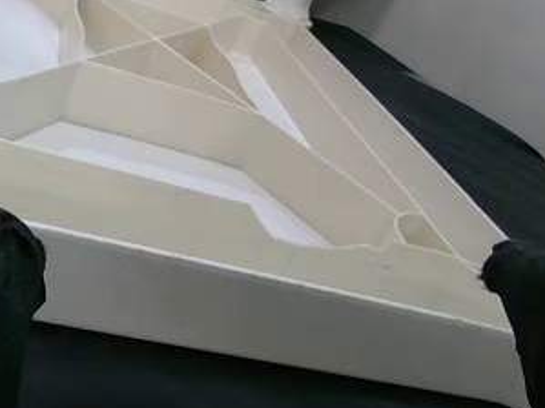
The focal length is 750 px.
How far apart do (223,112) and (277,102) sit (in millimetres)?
118

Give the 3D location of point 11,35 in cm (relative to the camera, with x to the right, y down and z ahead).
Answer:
(-13.2, -8.5, 36.0)

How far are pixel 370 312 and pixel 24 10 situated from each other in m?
0.290

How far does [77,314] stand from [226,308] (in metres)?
0.039

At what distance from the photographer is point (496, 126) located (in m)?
0.696

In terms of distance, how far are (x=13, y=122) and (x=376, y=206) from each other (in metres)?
0.146

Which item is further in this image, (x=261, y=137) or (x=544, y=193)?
(x=544, y=193)

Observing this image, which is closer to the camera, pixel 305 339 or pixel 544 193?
pixel 305 339

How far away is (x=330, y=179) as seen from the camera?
1.043ft

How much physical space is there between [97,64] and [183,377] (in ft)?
0.522

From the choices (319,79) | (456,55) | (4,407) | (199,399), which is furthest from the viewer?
(456,55)

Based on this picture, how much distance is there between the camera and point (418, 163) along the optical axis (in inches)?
13.53

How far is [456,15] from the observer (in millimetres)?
748

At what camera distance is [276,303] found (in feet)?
0.656

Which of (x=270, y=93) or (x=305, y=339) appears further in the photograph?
(x=270, y=93)

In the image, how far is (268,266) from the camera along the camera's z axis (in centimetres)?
22.7

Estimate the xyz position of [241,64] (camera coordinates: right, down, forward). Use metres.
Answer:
(-0.022, -0.095, 0.498)

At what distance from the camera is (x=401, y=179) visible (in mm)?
338

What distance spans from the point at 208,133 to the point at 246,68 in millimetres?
169

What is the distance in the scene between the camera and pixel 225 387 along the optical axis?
20.7 cm

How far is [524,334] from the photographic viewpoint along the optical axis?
0.323ft

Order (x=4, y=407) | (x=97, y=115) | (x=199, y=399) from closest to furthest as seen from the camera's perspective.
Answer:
(x=4, y=407) < (x=199, y=399) < (x=97, y=115)

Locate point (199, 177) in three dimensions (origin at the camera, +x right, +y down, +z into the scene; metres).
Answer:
(-0.032, -0.012, 0.316)
